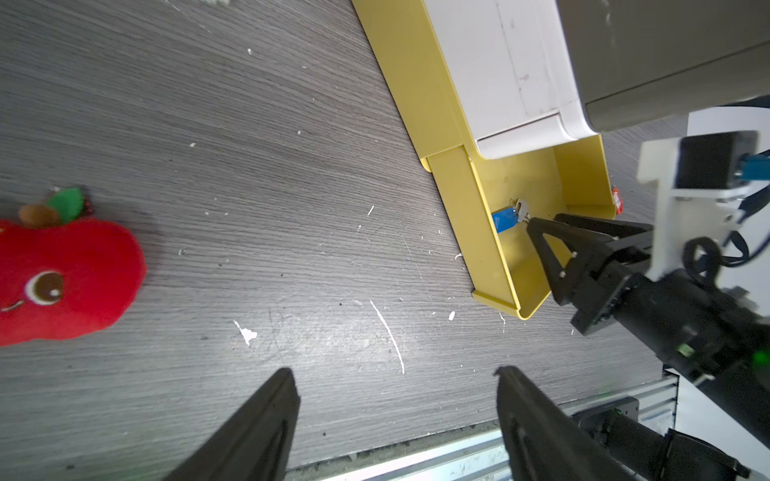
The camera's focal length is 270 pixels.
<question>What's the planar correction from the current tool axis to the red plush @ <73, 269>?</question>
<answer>152 mm left / 15 mm up.</answer>
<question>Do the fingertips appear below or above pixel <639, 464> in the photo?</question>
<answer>Above.</answer>
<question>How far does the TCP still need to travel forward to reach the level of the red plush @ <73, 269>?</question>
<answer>~44 mm.</answer>
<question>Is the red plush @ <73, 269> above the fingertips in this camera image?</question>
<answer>Yes.</answer>
